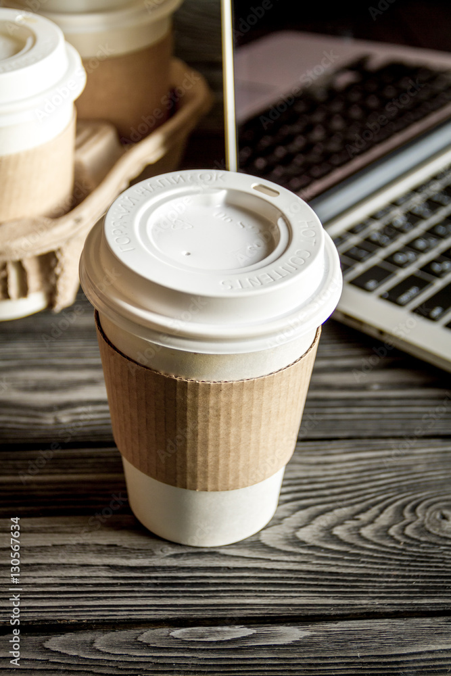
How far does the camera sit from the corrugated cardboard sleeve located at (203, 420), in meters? About 0.296 m
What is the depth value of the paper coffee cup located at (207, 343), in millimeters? About 275 mm
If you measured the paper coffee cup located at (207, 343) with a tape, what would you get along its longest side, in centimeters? About 11.8 cm
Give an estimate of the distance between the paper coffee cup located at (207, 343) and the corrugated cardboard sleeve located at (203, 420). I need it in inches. About 1.3 in
